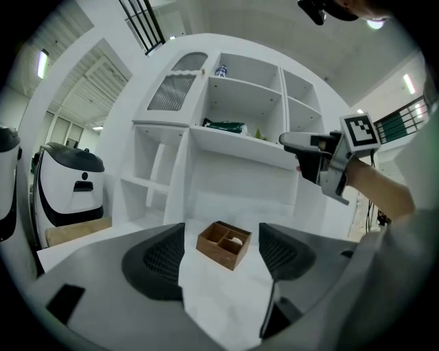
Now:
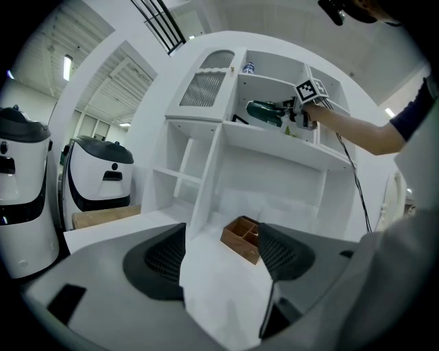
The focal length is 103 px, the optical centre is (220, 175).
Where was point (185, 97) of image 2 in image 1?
[154, 101]
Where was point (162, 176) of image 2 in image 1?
[131, 186]
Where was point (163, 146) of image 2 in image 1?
[131, 153]
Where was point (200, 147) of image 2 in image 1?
[172, 152]
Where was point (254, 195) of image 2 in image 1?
[229, 199]
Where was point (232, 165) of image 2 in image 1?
[205, 170]
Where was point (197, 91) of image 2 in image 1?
[167, 94]
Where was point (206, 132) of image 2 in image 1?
[174, 137]
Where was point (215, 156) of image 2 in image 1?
[183, 163]
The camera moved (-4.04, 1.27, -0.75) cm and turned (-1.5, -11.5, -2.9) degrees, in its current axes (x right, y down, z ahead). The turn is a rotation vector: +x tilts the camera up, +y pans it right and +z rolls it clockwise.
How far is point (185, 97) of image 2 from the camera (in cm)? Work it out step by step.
In image 1: (154, 101)
Lens distortion: too large to triangulate
Depth: about 42.9 cm
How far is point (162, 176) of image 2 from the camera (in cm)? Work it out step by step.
In image 1: (131, 186)
Lens distortion: too large to triangulate
Depth: about 50.5 cm
